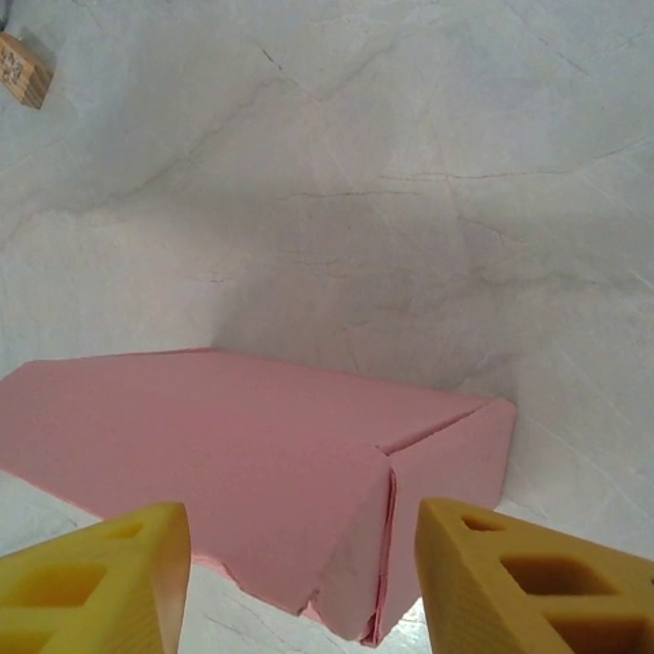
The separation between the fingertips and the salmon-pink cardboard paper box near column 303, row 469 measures 0.032 meters.
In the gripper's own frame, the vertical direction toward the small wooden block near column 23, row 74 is up.
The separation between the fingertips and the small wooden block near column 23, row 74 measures 0.395 meters.
